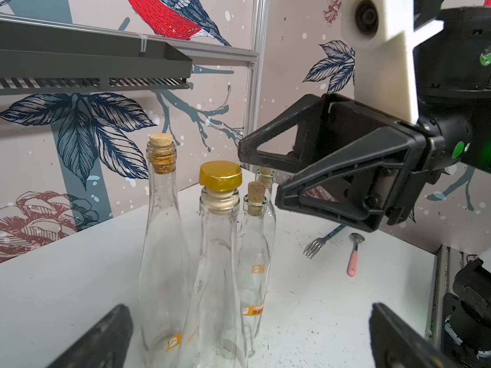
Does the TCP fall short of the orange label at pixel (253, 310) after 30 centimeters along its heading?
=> no
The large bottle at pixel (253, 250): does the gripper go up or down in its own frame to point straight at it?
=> down
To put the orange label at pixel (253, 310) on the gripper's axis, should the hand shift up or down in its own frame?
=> down
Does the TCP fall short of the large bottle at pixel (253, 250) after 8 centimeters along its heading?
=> yes
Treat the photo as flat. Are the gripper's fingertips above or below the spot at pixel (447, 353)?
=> above
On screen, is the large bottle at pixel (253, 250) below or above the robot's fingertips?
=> above
